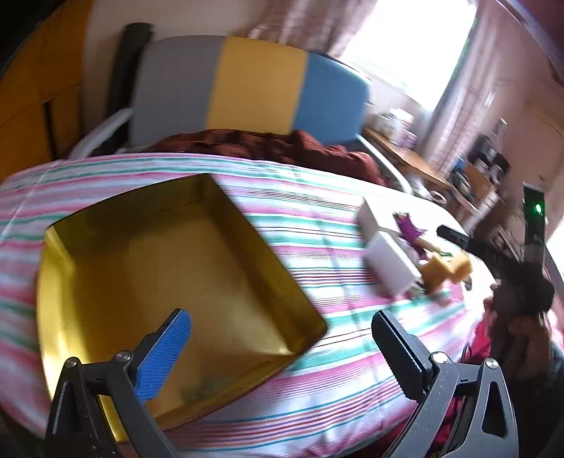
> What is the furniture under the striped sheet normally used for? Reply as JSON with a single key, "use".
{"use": "sleeping"}
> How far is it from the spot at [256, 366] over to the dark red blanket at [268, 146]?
0.774m
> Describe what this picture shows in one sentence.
A black gripper is held over a bed with a striped sheet, on which sit an open, empty gold-coloured container and a small group of objects, with a dark red blanket near the grey, yellow and blue headboard and a bright window behind.
